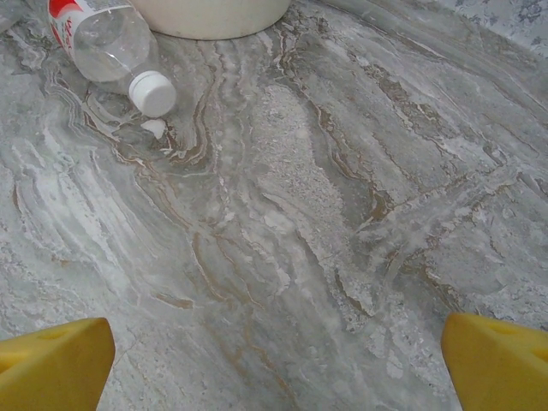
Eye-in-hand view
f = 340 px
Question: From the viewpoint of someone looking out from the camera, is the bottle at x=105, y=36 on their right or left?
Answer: left

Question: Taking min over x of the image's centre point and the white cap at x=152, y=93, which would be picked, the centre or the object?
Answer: the object

